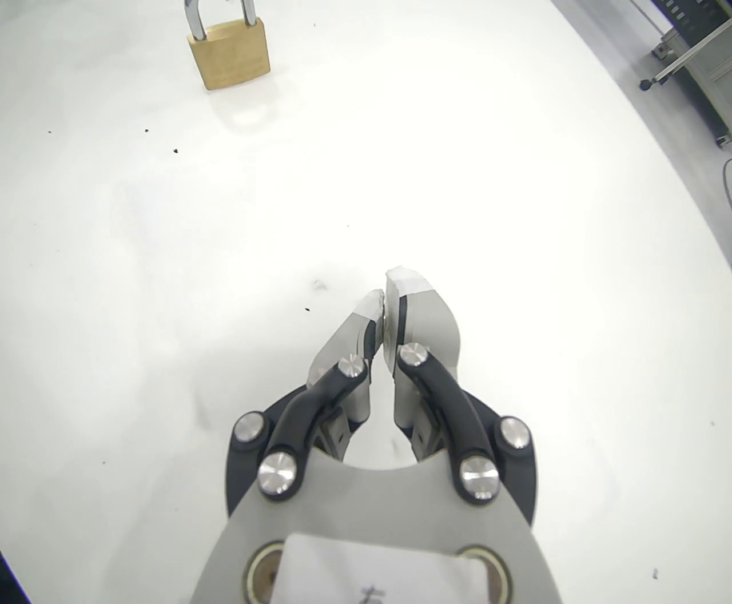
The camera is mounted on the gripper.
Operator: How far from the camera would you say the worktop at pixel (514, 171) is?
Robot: approximately 19.6 centimetres
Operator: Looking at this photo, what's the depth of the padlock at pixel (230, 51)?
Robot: approximately 15.3 centimetres
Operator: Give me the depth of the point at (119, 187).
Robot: approximately 14.2 centimetres
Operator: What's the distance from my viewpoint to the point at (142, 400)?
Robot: approximately 12.2 centimetres
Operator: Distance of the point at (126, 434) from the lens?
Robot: approximately 11.7 centimetres
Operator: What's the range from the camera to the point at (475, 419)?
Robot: approximately 6.8 centimetres
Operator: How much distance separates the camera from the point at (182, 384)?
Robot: approximately 12.6 centimetres
